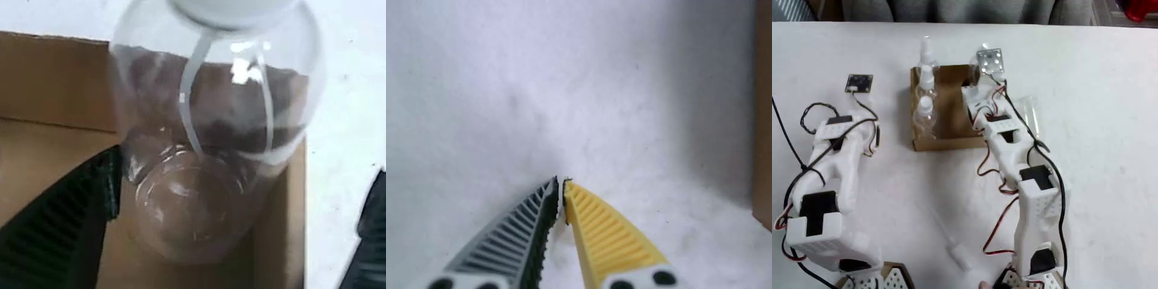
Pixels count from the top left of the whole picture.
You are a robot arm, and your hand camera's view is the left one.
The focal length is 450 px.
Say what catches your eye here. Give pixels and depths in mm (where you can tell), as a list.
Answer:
- capped bottle [217, 105]
- cardboard box [34, 86]: 162 mm

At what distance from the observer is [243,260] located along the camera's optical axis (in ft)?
0.527

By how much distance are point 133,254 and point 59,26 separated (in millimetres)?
118

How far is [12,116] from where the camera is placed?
182 mm

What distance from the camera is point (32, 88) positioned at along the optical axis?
163mm

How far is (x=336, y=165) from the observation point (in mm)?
182

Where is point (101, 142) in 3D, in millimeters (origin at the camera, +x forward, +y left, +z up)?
(182, 38, 1)

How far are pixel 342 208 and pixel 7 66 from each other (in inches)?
5.22

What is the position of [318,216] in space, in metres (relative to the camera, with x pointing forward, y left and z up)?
(0.171, -0.046, -0.026)

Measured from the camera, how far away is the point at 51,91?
16.3cm

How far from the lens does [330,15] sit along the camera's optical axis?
0.729 ft

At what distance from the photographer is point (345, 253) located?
0.164 meters

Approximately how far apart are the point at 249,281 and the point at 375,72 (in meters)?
0.111

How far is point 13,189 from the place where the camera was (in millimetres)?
172
